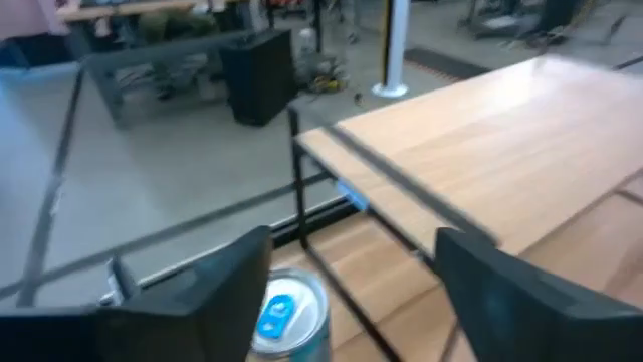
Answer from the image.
Scanning the picture left to right like English text, which would you reach first, the plank at x=498, y=140 or the can at x=291, y=338?
Answer:
The can
In a nearest-first ordering of the plank at x=498, y=140 and the can at x=291, y=338 by distance from the camera, would placing the can at x=291, y=338 first be correct or wrong?
Answer:
Correct
If this image were a map with north pointing down, which of the can at x=291, y=338 or the plank at x=498, y=140 would lie further north?
Answer:
The can
To get the can at x=291, y=338 sliding away from the plank at x=498, y=140, which side of it do I hit, right or left, camera view?
Answer:
Right
Which is safer from a crop that removes the bottom part of the photo, the can at x=291, y=338 or the plank at x=498, y=140?
Answer:
The plank
Suppose we store range-from-camera for the can at x=291, y=338 and the plank at x=498, y=140. Which gets the maximum of the two ranges, the plank at x=498, y=140 or the can at x=291, y=338?
Answer:
The plank
